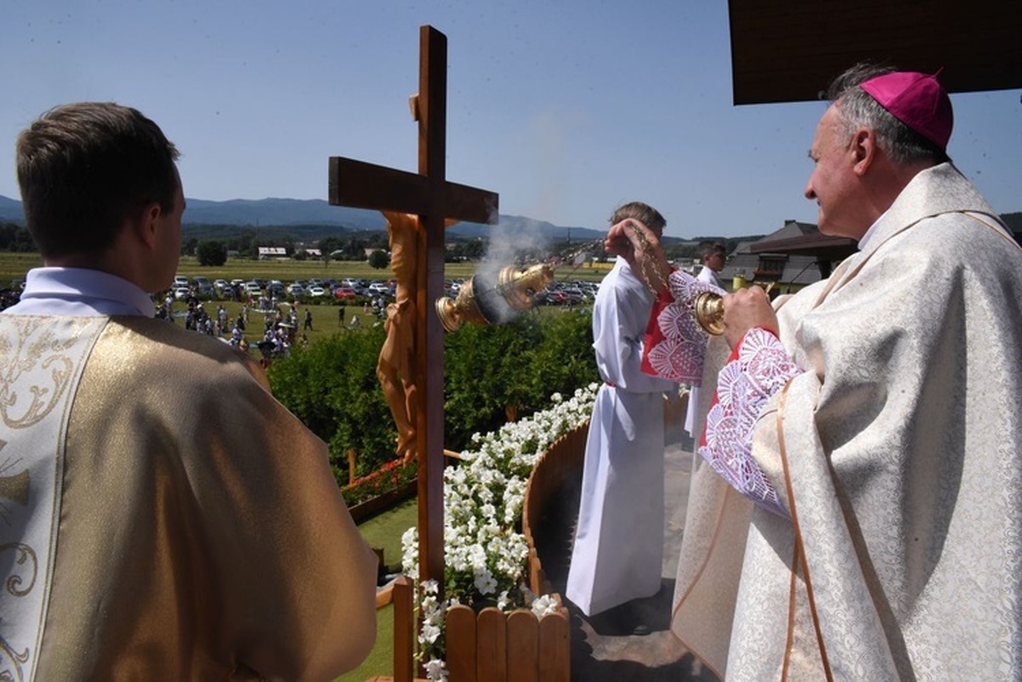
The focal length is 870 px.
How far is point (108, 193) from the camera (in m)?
1.25
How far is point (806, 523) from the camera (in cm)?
142.8
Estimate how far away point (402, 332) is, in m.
2.16
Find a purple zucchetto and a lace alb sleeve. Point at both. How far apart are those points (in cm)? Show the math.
Purple zucchetto: pixel (915, 102), depth ≈ 151.7 cm
Lace alb sleeve: pixel (743, 413), depth ≈ 160.0 cm
Offset across the image ≈ 61.1 cm
Depth offset = 160.0 − 151.7 = 8.3 cm
Distance = √(offset across the image² + depth offset²) = √(61.1² + 8.3²) = 61.7 cm
